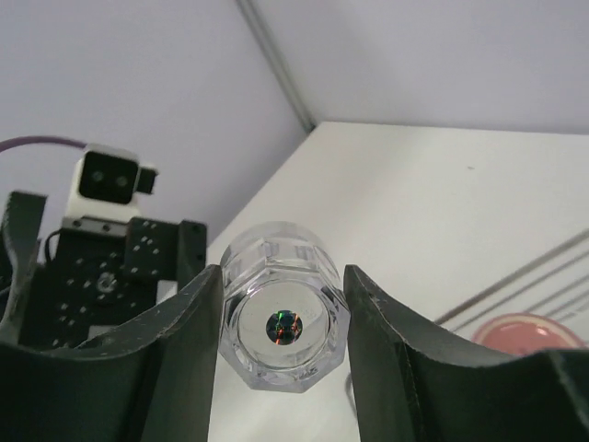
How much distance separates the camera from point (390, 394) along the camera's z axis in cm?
7.5

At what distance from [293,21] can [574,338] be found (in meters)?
0.77

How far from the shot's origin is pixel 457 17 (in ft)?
1.86

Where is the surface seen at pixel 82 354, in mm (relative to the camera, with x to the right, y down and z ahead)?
(-37, 23, 62)

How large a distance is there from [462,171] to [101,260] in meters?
0.59

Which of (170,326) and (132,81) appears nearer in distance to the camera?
(170,326)

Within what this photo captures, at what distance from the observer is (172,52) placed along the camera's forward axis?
29.29 inches

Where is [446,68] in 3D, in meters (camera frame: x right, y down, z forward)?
(0.275, -0.281, 0.646)

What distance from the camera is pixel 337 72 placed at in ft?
2.70

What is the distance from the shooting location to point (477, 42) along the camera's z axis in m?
0.58

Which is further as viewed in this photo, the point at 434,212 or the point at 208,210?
the point at 208,210

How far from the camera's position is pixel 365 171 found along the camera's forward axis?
2.489 ft

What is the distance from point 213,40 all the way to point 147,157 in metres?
0.30

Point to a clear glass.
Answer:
(285, 318)

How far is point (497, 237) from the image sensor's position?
20.48 inches

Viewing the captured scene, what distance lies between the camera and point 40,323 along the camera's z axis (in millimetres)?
219

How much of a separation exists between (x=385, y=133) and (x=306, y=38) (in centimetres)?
27.9

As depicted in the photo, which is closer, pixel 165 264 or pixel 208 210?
pixel 165 264
